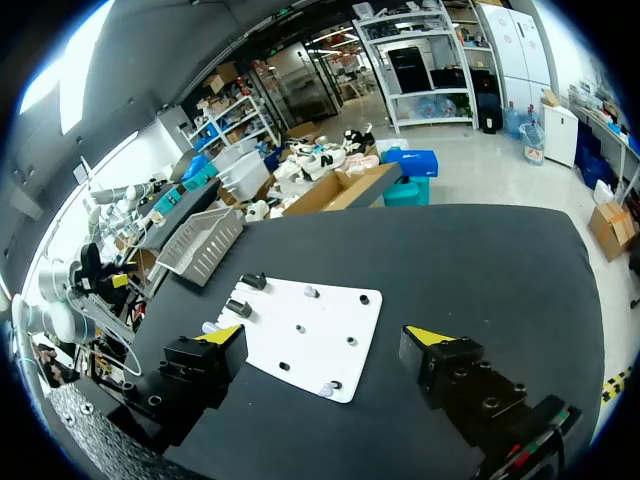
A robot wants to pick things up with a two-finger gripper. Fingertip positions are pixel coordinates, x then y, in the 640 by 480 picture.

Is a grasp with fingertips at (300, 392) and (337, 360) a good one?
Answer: No

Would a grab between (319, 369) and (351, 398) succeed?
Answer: No

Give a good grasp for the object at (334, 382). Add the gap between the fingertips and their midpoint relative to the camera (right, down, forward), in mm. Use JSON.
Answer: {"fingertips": [[312, 406], [349, 371]], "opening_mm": 65, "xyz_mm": [8, 167, 215]}

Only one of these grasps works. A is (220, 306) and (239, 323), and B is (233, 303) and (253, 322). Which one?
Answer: B

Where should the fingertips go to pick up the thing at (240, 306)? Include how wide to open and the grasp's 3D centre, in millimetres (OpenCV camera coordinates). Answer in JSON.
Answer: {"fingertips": [[231, 320], [253, 301]], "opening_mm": 59, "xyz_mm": [-151, 110, 354]}

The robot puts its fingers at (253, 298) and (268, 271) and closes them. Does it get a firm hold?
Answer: Yes

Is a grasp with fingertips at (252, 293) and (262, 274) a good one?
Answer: Yes

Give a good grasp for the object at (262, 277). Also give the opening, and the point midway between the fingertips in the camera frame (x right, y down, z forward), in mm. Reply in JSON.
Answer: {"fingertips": [[248, 297], [265, 271]], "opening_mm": 62, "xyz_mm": [-128, 63, 384]}

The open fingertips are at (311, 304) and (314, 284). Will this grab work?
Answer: Yes

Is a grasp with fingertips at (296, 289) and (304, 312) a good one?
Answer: No

